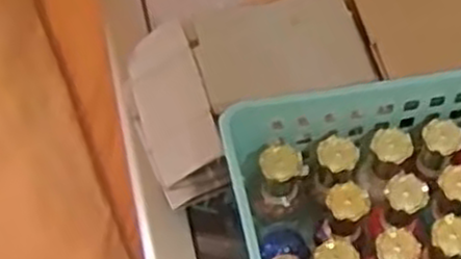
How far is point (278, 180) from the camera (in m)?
0.43
